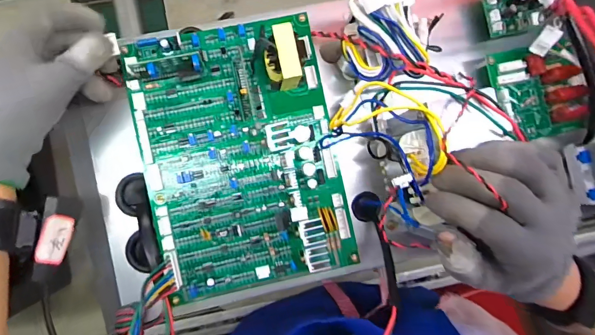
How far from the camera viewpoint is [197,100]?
0.344 metres

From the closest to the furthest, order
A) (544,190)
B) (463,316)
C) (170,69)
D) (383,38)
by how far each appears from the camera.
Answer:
(544,190)
(383,38)
(170,69)
(463,316)

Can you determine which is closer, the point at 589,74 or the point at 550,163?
the point at 550,163

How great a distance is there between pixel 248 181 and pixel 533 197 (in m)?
0.221

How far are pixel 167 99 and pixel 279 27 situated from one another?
0.122m

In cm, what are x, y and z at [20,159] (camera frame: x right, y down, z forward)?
(-21.0, -0.6, 27.8)

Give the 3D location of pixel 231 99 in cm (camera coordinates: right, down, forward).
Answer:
(-6.1, -6.3, 34.7)

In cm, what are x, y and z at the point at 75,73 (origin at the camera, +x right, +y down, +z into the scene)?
(-17.1, -7.3, 28.3)

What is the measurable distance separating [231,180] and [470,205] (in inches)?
7.81

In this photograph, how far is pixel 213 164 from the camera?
34.3cm

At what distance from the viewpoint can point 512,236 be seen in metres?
0.251

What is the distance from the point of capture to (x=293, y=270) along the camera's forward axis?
347 mm

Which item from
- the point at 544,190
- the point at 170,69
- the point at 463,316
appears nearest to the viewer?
the point at 544,190

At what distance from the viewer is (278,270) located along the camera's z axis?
348 mm

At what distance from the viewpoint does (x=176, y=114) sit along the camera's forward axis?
0.342 meters

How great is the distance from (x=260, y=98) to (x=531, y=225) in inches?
9.27

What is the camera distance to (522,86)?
14.73 inches

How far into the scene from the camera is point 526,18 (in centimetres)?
37.7

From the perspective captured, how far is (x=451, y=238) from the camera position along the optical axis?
0.838 ft

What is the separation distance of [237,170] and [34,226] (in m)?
0.167

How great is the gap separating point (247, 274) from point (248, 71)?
0.616ft

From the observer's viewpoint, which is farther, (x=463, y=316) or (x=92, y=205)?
(x=463, y=316)

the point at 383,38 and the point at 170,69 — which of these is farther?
the point at 170,69
